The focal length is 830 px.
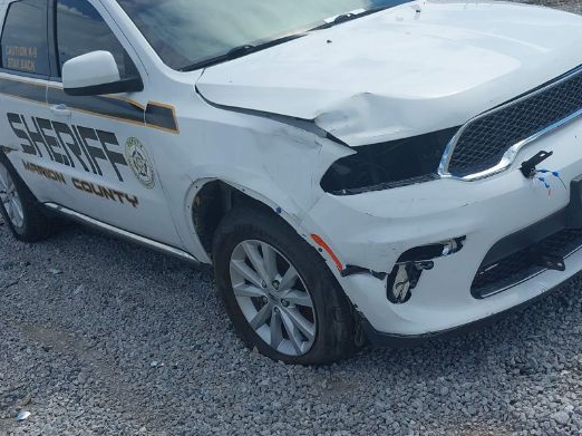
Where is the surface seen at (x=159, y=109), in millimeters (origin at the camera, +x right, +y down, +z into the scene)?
(-636, -525, 4021)

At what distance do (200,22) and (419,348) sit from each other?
6.58ft

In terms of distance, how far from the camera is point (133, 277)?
551 centimetres

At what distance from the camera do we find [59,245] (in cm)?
657

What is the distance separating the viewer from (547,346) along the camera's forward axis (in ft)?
12.0

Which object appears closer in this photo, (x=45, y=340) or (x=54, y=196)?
(x=45, y=340)

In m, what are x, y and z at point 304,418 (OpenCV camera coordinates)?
(0.06, 0.83, 3.51)

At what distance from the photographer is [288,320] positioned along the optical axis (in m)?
3.81

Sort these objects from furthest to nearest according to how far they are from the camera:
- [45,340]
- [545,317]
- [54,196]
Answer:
[54,196], [45,340], [545,317]

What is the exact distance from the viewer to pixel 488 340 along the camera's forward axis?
12.5ft

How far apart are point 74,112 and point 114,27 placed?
2.07 feet

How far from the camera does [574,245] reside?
362 cm

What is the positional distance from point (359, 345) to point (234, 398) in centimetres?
61

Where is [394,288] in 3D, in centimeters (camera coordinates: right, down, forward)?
(41, 28, 329)

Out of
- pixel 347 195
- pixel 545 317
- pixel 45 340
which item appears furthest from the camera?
pixel 45 340

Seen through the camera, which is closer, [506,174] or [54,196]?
[506,174]

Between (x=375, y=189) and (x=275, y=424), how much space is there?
1.09 meters

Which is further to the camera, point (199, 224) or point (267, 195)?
point (199, 224)

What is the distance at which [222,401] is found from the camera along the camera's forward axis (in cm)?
377

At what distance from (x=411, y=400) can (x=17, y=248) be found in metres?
4.28

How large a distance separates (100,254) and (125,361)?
1.90 m

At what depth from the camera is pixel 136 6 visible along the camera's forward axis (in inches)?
175

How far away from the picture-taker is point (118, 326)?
4820mm
